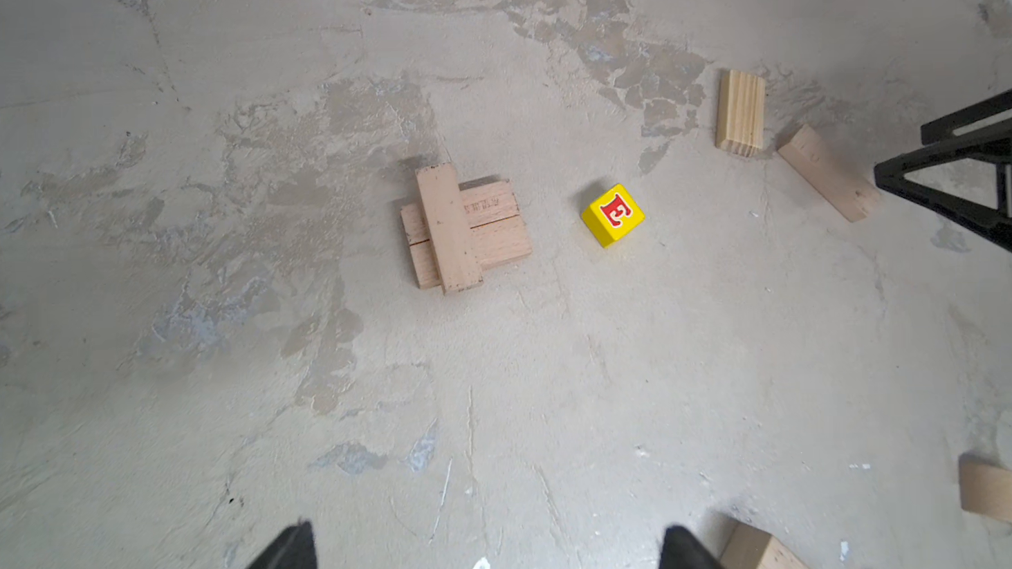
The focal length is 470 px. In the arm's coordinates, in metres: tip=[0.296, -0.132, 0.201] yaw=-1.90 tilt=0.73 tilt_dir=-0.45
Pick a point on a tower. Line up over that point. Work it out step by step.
Tower: at (461, 229)
Spot straight below the gripper: (446, 419)
Offset right in the image ≈ 0.007 m
Offset up in the image ≈ 0.104 m
Image right, in the arm's axes = (cos(yaw), sin(yaw)) = (cos(-1.90), sin(-1.90)) = (-0.323, -0.946)
Image up, in the arm's axes = (-sin(yaw), cos(yaw)) = (0.946, -0.323)
Move = offset right · image right + offset up · image up = 0.007 · (-0.323, -0.946) + 0.104 · (0.946, -0.323) = (0.096, -0.040) m
New position = tip + move = (0.296, -0.132) + (0.096, -0.040) = (0.392, -0.172) m
Length of the move = √(0.096² + (-0.040)²) = 0.104 m
Lined up before moving (within 0.02 m)? 0.104 ≥ 0.02, so no
